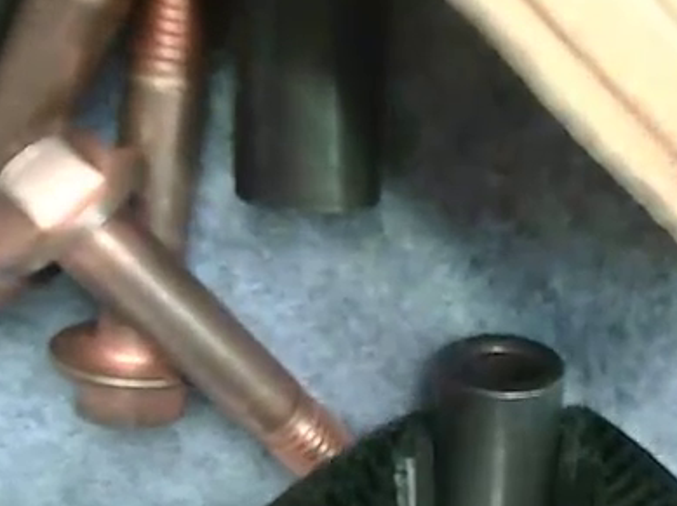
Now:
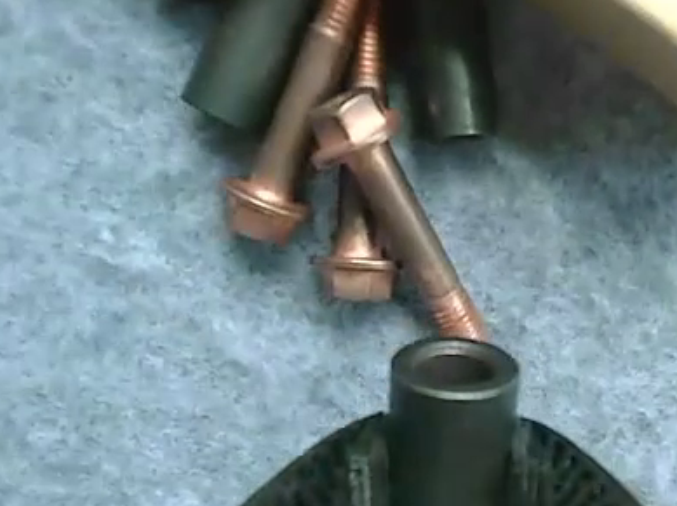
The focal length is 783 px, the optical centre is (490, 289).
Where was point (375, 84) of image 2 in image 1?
[172, 79]
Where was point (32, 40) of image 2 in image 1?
out of view
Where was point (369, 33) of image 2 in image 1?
out of view
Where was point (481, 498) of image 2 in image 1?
on the gripper
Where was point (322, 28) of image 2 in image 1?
out of view
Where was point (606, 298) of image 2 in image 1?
hidden
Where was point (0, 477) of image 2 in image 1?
out of view
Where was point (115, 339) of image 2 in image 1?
out of view
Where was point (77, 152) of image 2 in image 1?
out of view
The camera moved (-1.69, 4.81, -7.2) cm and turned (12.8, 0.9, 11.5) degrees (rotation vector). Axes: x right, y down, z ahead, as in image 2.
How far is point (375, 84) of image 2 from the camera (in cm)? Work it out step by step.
Same point in image 1: (172, 79)
Lens distortion: small
Corrected for the turn = (172, 79) rotated by (-12.8, -0.9, -11.5) degrees = (148, 324)
Shift in y = 324 - 84 = 240 px
Pixels from centre = 324 - 289 = 35 px
Depth = (focal length * move down - pixels from centre * move ahead) / shift = (783 * 4.81 - 35 * (-7.2)) / 240 = (3766.23 - (-252)) / 240 = 4018.23 / 240 = 16.7 cm
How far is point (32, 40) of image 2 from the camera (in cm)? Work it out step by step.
Same point in image 1: out of view, so can't triangulate
Depth ~ 17.0 cm
